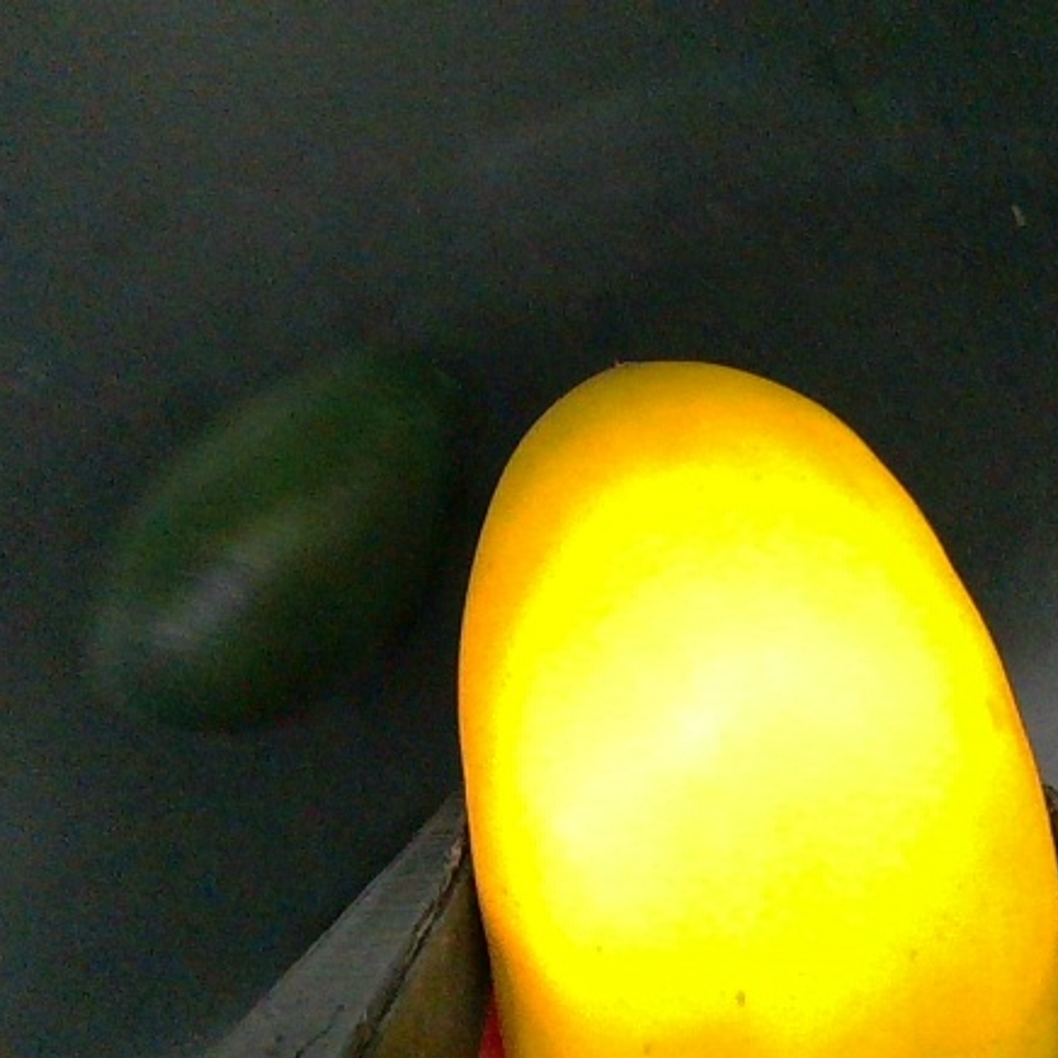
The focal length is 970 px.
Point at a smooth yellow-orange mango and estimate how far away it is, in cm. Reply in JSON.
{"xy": [736, 780], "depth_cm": 7.2}
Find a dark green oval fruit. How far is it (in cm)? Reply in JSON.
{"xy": [277, 571], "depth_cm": 20.8}
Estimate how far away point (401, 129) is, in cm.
29.2
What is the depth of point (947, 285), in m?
0.24
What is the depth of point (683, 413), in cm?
8.7
